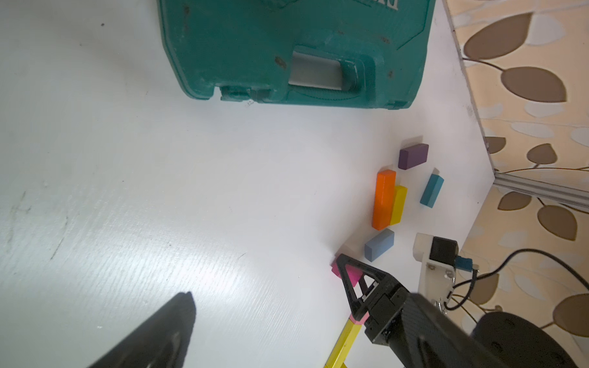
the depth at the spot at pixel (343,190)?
I'd say 0.296 m.
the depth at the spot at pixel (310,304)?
I'd say 0.325 m.
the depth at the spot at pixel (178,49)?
I'd say 0.117 m.
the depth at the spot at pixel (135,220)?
I'd say 0.174 m.
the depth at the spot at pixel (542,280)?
I'd say 0.582 m.
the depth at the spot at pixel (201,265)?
I'd say 0.214 m.
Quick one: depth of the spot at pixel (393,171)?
Close to 0.349 m.
